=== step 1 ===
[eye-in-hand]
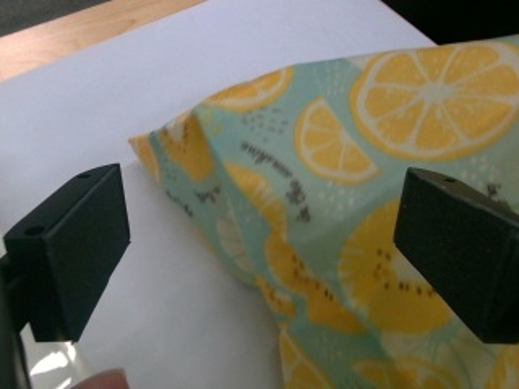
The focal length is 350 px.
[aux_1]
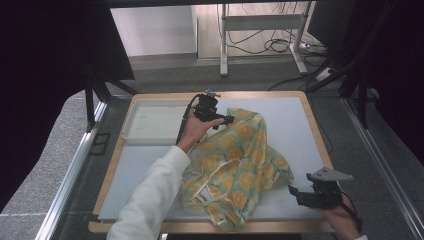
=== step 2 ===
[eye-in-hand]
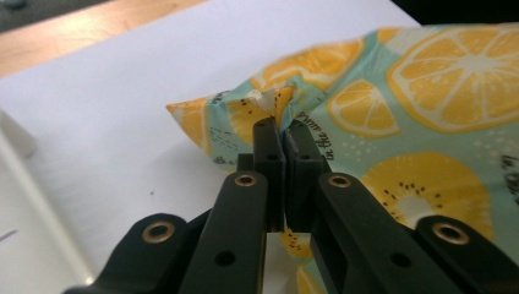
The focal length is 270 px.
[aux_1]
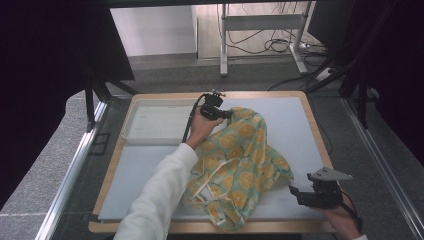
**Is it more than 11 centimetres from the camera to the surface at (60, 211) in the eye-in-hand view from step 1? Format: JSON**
{"result": false}

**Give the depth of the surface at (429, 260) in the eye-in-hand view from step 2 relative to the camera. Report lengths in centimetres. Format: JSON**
{"result_cm": 5.1}

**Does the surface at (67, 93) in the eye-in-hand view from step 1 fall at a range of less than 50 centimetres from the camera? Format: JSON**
{"result": true}

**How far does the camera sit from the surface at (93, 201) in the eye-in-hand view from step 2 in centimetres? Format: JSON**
{"result_cm": 16.3}

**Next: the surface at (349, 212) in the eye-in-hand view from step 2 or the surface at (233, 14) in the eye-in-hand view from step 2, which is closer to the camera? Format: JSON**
{"result": "surface at (349, 212) in the eye-in-hand view from step 2"}

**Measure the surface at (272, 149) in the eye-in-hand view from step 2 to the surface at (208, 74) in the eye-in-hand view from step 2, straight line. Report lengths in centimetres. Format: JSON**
{"result_cm": 15.3}

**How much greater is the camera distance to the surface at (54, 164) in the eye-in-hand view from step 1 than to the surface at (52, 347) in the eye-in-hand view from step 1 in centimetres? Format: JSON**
{"result_cm": 4.5}

